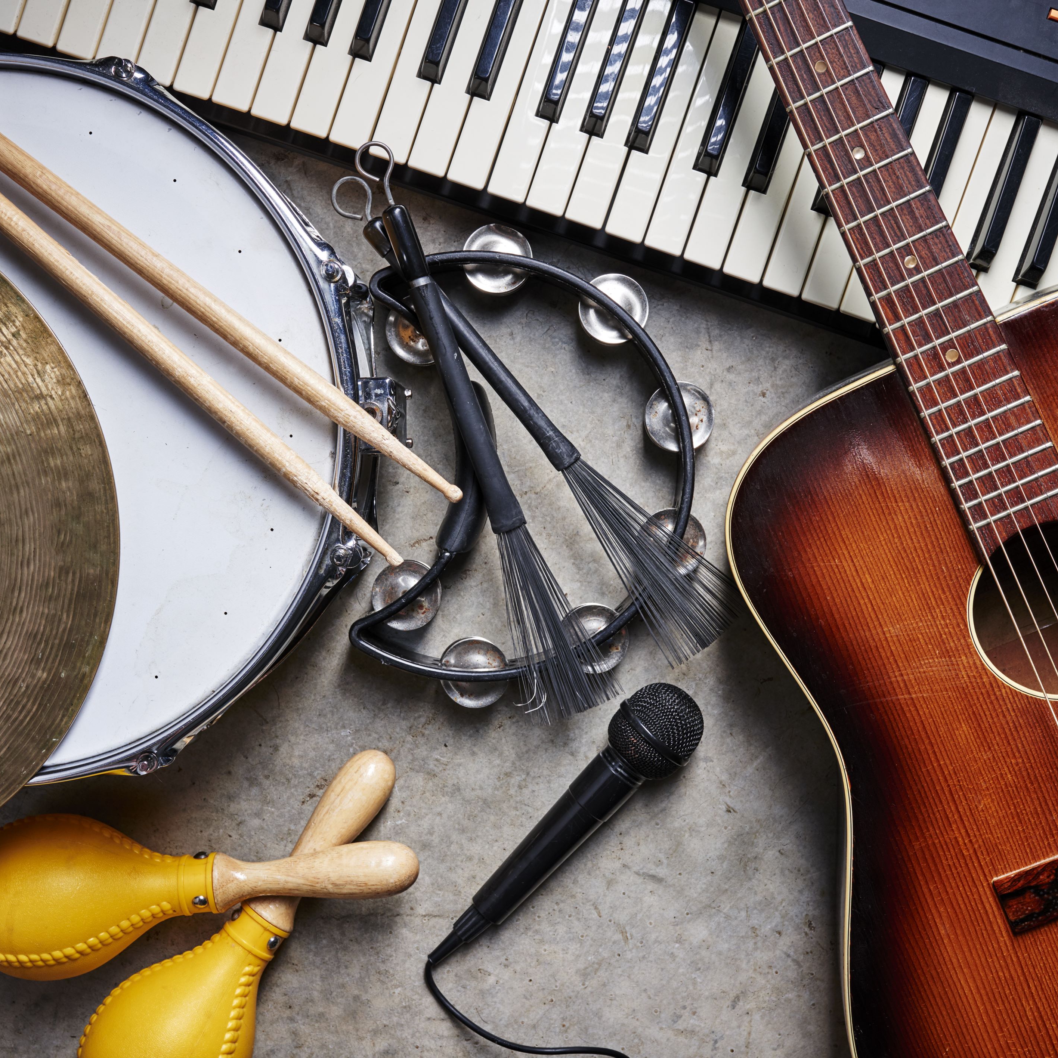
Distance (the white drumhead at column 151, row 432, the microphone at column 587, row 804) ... 0.308 m
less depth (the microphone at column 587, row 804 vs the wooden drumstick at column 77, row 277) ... the wooden drumstick
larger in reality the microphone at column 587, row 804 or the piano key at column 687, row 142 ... the microphone
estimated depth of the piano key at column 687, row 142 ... 0.592 m
